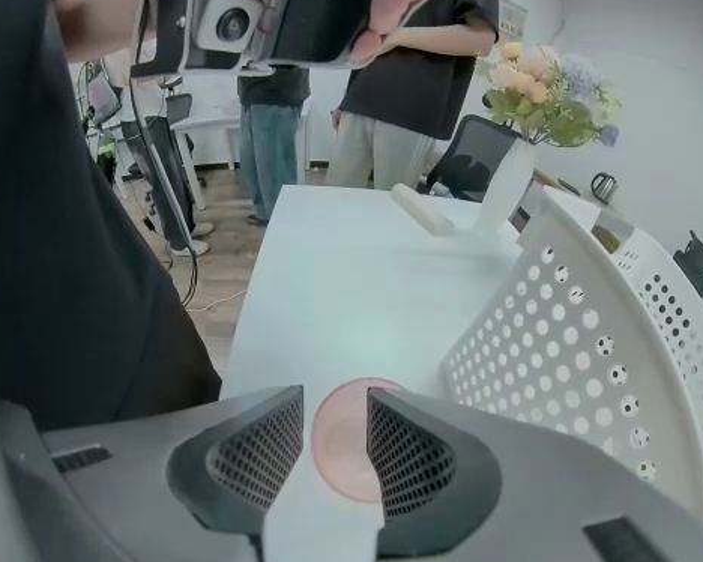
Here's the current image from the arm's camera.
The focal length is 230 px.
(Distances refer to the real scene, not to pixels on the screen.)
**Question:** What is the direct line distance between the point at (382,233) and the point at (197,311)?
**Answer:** Approximately 44in.

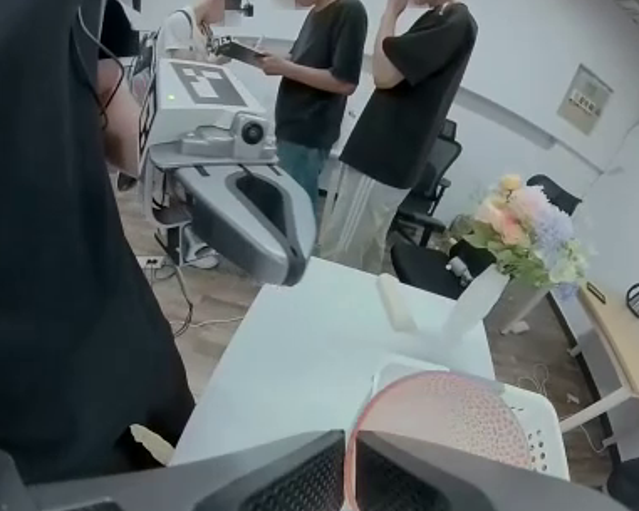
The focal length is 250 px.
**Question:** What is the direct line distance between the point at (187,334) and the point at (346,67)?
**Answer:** Approximately 58in.

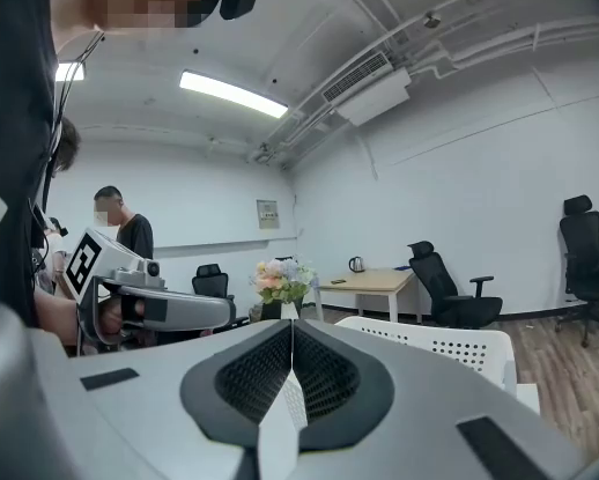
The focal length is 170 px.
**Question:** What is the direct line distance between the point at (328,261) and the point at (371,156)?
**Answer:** Approximately 75in.

